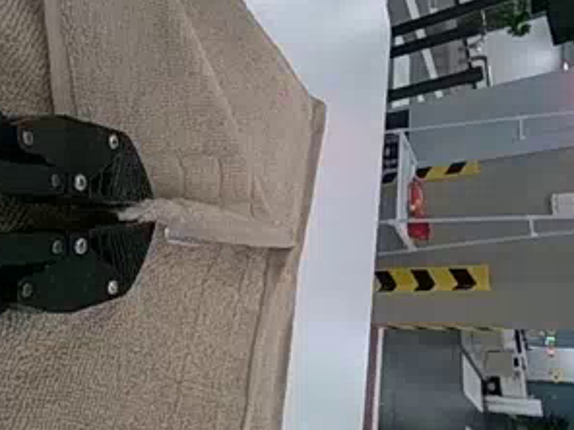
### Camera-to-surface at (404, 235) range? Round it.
It's 2.0 m away.

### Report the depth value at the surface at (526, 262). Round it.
It's 1.9 m away.

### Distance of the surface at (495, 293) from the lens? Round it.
I'd estimate 2.0 m.

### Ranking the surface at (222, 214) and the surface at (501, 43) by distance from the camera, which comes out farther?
The surface at (501, 43) is further away.

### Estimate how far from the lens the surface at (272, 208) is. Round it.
Depth: 0.3 m.

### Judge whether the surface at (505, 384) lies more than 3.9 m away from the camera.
Yes

